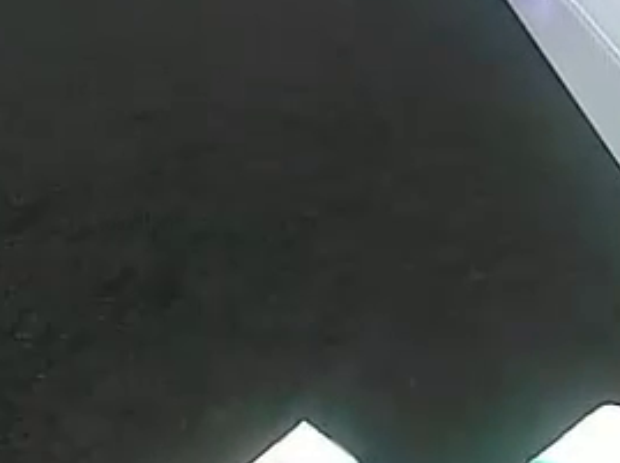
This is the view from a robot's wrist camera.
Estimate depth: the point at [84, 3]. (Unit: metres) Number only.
0.354
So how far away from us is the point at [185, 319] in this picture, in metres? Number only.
0.259
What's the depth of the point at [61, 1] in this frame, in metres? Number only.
0.356
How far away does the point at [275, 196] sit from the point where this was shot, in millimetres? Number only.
286
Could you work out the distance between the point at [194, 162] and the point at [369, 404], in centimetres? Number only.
9.6
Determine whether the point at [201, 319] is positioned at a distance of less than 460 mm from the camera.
yes
